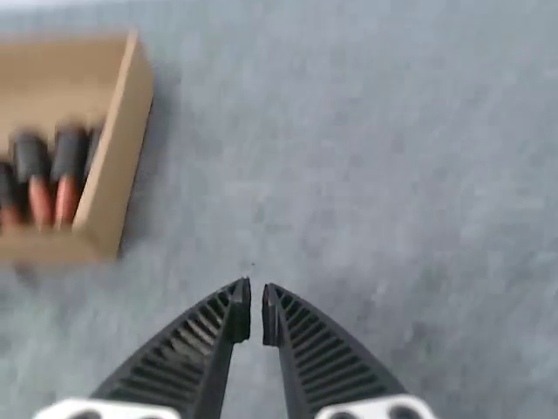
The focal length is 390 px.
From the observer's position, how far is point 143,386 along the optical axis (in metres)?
0.079

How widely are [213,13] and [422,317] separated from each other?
0.300 metres

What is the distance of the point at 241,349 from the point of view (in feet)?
0.547

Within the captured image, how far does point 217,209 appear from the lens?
209mm

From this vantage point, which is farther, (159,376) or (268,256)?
(268,256)

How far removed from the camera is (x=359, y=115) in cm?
25.3

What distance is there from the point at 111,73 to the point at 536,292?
11.21 inches

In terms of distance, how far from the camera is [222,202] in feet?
0.697

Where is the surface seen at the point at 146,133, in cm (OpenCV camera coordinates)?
(-9.0, -4.8, 25.1)

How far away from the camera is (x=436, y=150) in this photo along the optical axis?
0.756 feet

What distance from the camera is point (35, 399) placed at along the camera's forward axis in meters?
0.159

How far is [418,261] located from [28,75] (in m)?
0.278

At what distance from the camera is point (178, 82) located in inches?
11.12

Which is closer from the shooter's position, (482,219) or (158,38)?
(482,219)

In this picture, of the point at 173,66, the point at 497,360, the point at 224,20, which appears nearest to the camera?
the point at 497,360

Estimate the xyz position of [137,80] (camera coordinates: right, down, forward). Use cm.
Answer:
(-9.4, -8.1, 24.6)

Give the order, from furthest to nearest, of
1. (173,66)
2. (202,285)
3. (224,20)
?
(224,20) > (173,66) > (202,285)

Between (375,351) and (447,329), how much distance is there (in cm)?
3.2

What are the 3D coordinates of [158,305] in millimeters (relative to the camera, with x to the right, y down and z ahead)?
(-59, 44, 179)

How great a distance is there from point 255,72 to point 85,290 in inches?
7.27

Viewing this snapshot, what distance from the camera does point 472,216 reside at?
0.198 meters

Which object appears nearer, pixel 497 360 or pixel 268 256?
pixel 497 360

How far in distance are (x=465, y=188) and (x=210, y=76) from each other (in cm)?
18.9
